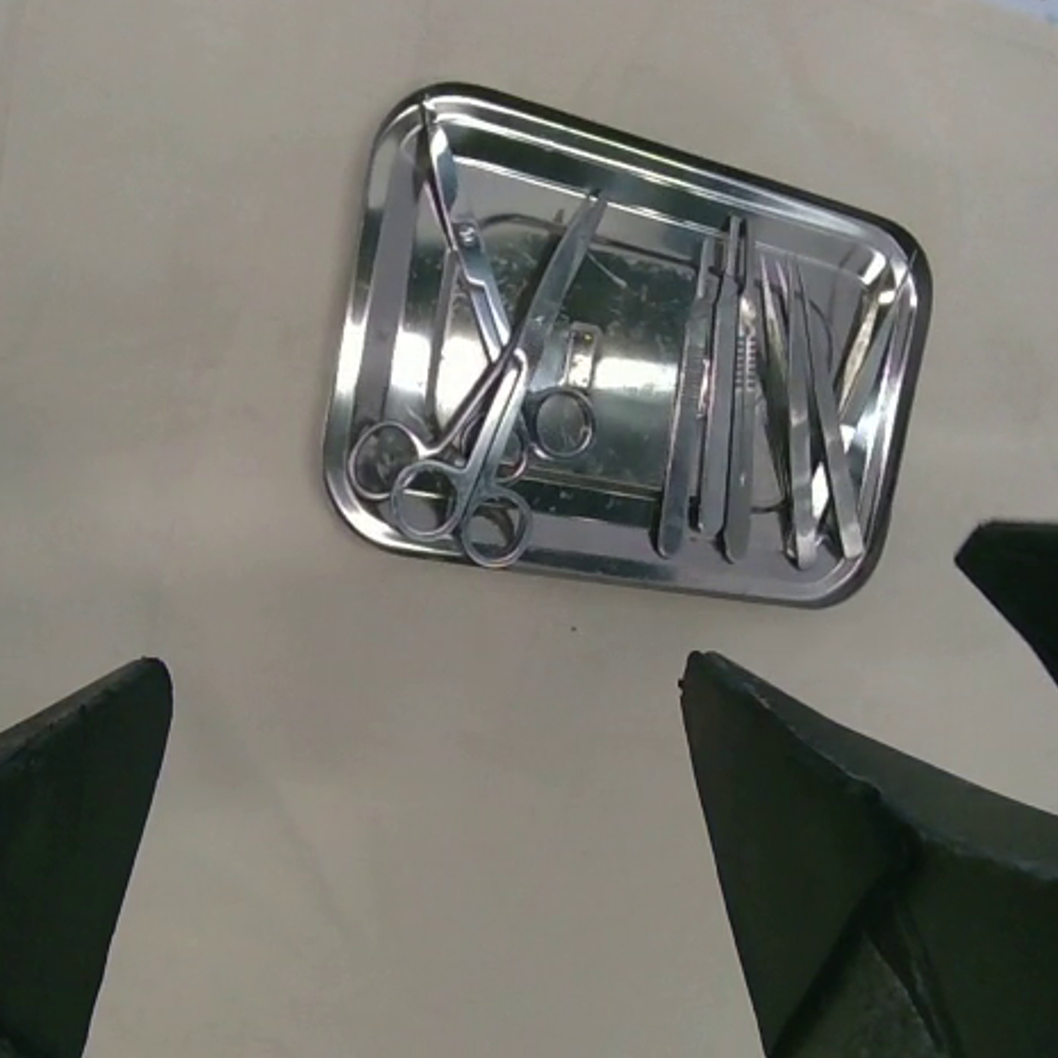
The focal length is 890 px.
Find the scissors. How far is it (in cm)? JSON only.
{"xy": [453, 212], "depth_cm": 31.4}
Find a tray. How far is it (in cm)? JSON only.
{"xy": [531, 160], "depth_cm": 32.0}
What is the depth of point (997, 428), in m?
0.412
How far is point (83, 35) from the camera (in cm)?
27.5
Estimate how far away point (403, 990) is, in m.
0.345
